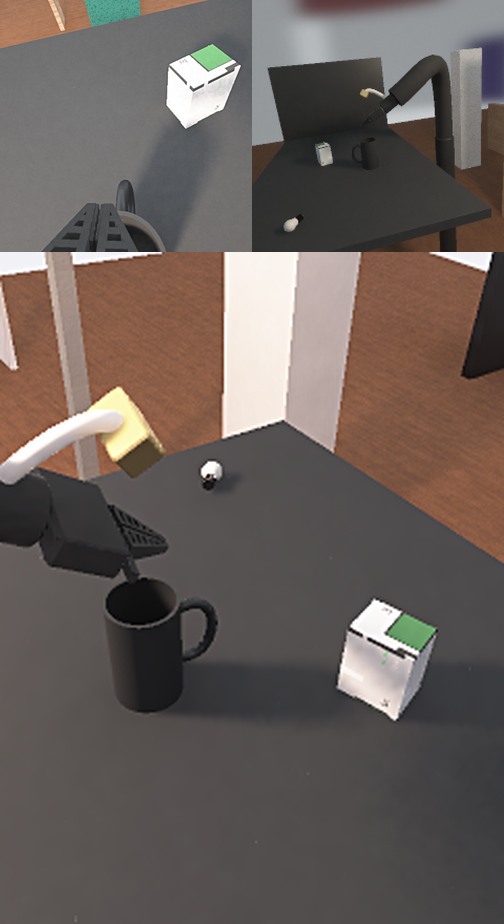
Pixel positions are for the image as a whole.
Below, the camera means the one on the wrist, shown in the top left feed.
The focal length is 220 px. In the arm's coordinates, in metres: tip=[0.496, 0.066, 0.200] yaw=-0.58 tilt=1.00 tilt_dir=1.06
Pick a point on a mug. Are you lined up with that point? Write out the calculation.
Mug: at (137, 238)
Going straight down, the gripper lands at: (132, 240)
Offset right in the image ≈ 0.005 m
Offset up in the image ≈ 0.002 m
Image right, in the arm's axes = (cos(yaw), sin(yaw)) = (cos(-0.58), sin(-0.58)) = (0.836, -0.548)
Image up, in the arm's axes = (-sin(yaw), cos(yaw)) = (0.548, 0.836)
Move = offset right × image right + offset up × image up = 0.005 × (0.836, -0.548) + 0.002 × (0.548, 0.836) = (0.005, -0.001) m
Goal = tip + move = (0.496, 0.066) + (0.005, -0.001) = (0.501, 0.065) m
Distance to move = √(0.005² + (-0.001)²) = 0.005 m
Lined up (within 0.02 m)? 0.005 < 0.02, so yes
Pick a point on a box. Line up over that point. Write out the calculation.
Box: at (200, 85)
Going straight down, the gripper lands at: (132, 240)
Offset right in the image ≈ 0.082 m
Offset up in the image ≈ 0.146 m
Image right, in the arm's axes = (cos(yaw), sin(yaw)) = (cos(-0.58), sin(-0.58)) = (0.836, -0.548)
Image up, in the arm's axes = (-sin(yaw), cos(yaw)) = (0.548, 0.836)
Move = offset right × image right + offset up × image up = 0.082 × (0.836, -0.548) + 0.146 × (0.548, 0.836) = (0.149, 0.077) m
Goal = tip + move = (0.496, 0.066) + (0.149, 0.077) = (0.645, 0.143) m
Distance to move = √(0.149² + 0.077²) = 0.168 m
Lined up before moving (within 0.02 m)? 0.168 ≥ 0.02, so no
